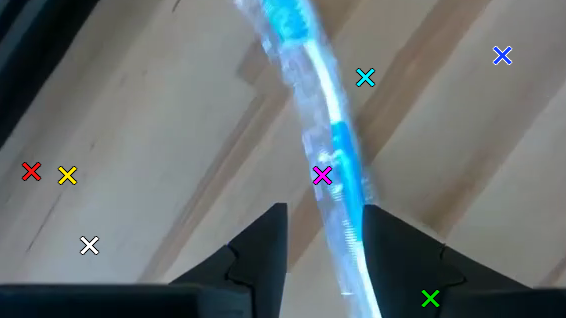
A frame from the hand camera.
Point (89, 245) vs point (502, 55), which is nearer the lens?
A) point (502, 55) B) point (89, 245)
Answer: A
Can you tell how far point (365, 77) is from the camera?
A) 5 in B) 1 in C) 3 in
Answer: A
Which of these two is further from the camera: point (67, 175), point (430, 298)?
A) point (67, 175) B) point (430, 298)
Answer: A
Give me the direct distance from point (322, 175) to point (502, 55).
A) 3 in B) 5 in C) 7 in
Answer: A
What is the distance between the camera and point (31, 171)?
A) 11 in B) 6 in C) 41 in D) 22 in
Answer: B
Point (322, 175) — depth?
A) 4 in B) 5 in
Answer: B
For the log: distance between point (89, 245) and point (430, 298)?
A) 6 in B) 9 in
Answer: A
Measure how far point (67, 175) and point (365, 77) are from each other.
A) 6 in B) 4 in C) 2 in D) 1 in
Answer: A
